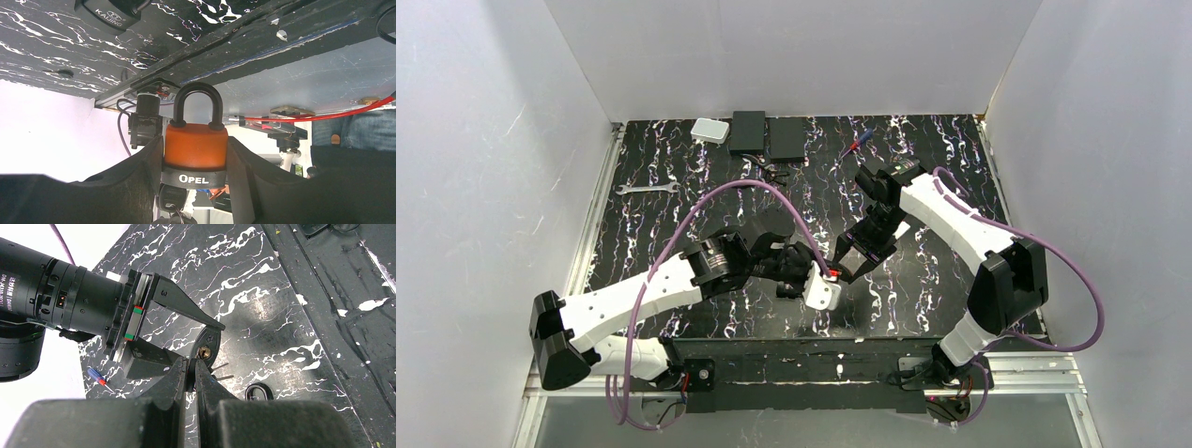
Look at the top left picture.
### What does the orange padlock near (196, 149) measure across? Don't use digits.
Four centimetres

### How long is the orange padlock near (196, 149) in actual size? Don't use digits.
Seven centimetres

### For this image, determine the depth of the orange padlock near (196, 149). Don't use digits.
Thirteen centimetres

